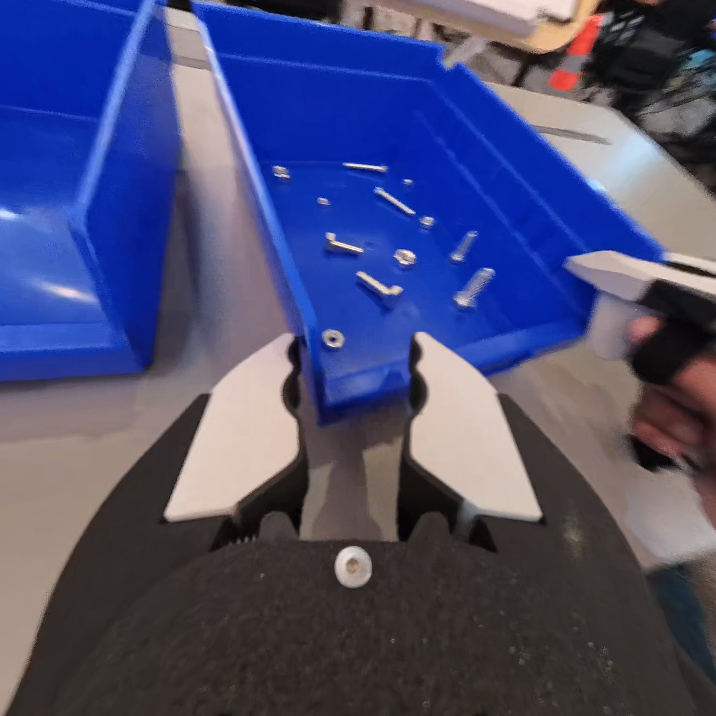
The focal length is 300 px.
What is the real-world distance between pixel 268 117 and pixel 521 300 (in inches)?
10.80

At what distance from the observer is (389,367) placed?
155 millimetres

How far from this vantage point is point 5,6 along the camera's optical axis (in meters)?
0.223

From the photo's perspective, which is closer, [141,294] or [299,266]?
[141,294]

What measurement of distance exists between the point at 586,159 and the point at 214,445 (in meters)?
0.680

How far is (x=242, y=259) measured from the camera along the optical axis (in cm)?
23.6

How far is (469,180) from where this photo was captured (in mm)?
269

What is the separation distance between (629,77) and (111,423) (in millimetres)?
3452

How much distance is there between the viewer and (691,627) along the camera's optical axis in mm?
256

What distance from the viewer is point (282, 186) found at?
0.287 meters

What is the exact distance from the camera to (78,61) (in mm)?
252

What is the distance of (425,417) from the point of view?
83mm

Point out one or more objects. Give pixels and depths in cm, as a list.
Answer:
- hex nut (404, 257): 26.4 cm
- thick bolt (473, 288): 24.0 cm
- blue bin (348, 97): 27.9 cm

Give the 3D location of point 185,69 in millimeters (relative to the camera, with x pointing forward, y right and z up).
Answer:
(363, -209, 348)

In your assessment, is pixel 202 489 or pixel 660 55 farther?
pixel 660 55

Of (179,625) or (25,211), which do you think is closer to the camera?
(179,625)

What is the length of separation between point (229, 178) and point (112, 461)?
0.255m

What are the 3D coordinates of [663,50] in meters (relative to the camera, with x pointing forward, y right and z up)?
(2.003, 2.038, 2.053)
